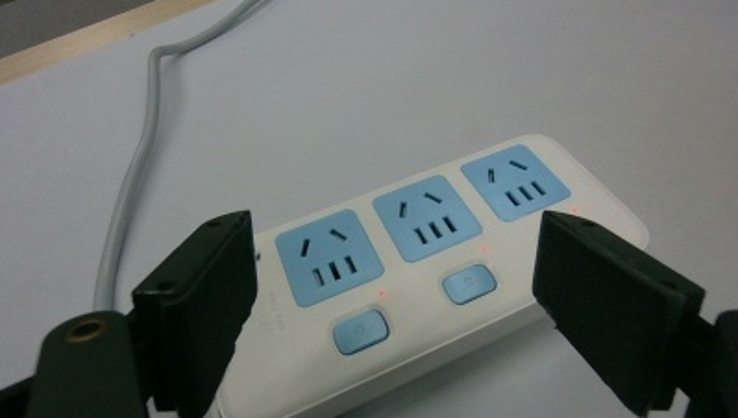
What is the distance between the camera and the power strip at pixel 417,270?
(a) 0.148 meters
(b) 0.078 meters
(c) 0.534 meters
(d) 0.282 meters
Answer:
(a) 0.148 meters
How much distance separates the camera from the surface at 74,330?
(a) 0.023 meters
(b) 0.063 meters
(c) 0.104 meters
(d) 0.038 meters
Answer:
(b) 0.063 meters
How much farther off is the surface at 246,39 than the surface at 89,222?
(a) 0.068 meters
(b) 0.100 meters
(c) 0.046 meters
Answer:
(b) 0.100 meters
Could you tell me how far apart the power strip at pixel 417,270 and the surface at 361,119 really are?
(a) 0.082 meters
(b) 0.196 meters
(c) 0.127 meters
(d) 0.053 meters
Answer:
(c) 0.127 meters
